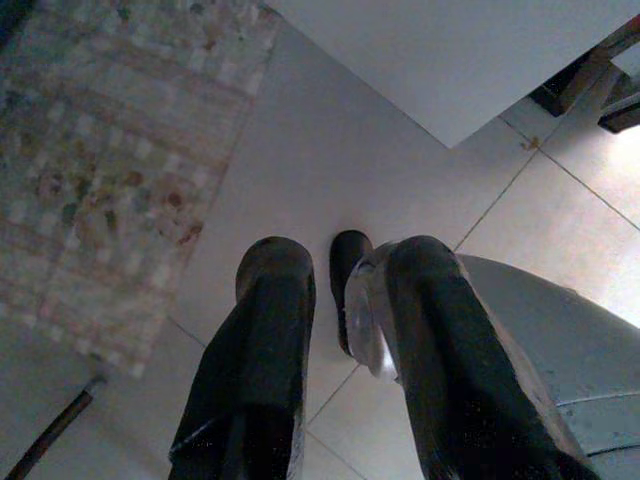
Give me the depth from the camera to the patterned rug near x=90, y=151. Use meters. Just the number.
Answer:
0.635
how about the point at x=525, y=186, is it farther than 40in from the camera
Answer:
No
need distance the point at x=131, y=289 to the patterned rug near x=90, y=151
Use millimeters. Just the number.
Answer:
226
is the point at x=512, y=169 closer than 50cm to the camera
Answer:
No
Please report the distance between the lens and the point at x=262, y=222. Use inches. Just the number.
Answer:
24.9
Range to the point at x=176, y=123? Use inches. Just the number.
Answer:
24.8
